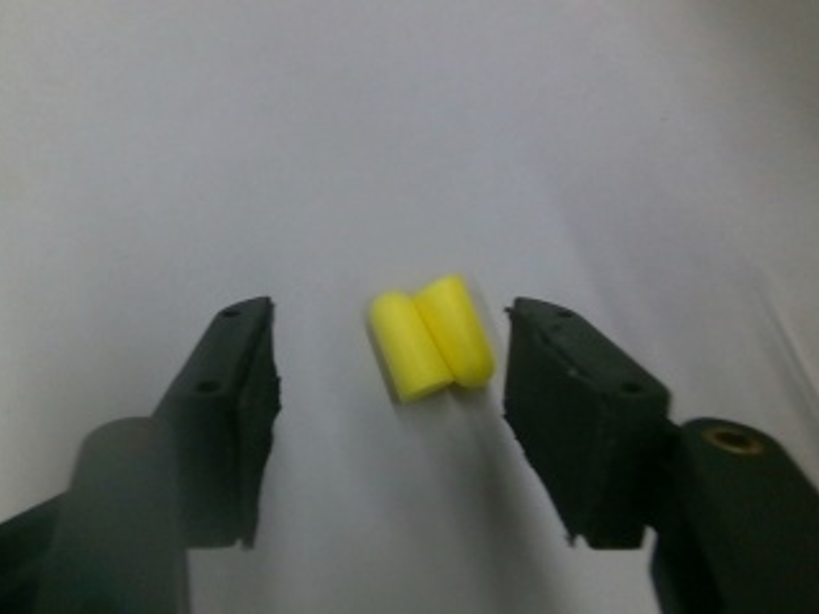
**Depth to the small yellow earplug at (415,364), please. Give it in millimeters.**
121 millimeters

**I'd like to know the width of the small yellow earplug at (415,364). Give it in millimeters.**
11 millimeters

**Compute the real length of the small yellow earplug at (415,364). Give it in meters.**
0.024 meters

